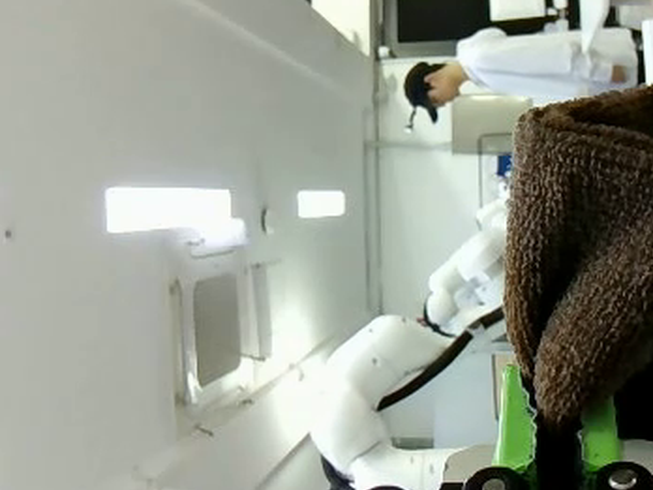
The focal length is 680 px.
The estimated depth of pixel x=34, y=314 from the camera is 2.11 m.
In this image, the depth of pixel x=68, y=427 is roughly 2.23 m.
Depth-wise, of pixel x=239, y=79 and pixel x=151, y=154, the nearer is pixel x=151, y=154.
The estimated depth of pixel x=297, y=320 from the camera is 4.41 m.
The distance from the camera to pixel x=85, y=457 comes out to 2.29 m.
From where the picture was taken, pixel x=274, y=440 is about 3.91 m away.
Going straight from pixel x=297, y=320 to pixel x=85, y=457 covers 2.25 m.
